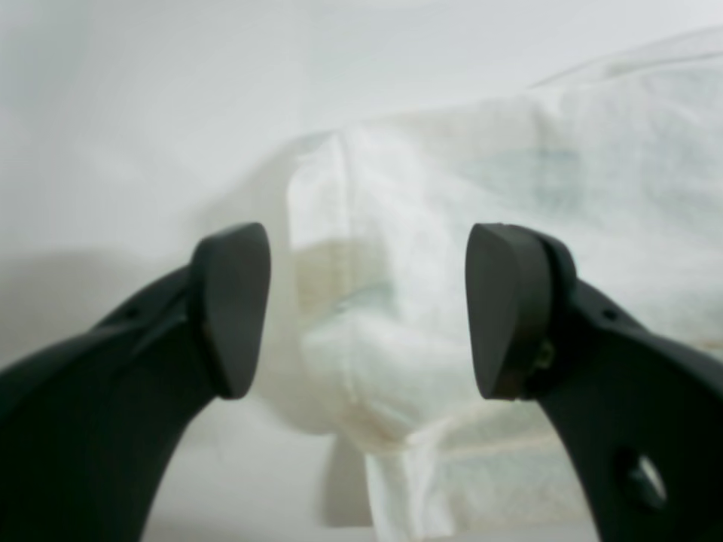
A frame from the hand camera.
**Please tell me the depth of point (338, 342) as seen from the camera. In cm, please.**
19.1

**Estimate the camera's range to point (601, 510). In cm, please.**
7.1

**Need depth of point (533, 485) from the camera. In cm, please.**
17.9

